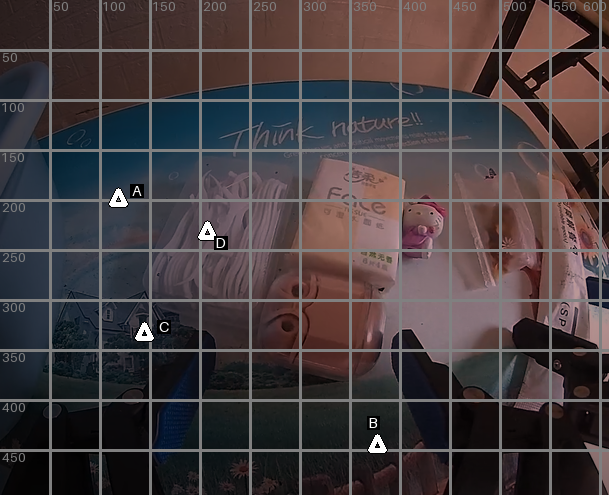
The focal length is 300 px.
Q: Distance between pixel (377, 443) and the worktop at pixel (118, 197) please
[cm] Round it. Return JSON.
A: {"estimate_cm": 19}
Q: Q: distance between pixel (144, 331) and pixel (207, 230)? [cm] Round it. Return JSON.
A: {"estimate_cm": 6}
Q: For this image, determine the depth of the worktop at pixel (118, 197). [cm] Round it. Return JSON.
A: {"estimate_cm": 16}
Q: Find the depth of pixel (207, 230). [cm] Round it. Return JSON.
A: {"estimate_cm": 13}
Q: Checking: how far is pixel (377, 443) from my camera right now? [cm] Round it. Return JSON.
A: {"estimate_cm": 11}
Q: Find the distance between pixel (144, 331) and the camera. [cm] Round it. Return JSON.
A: {"estimate_cm": 12}
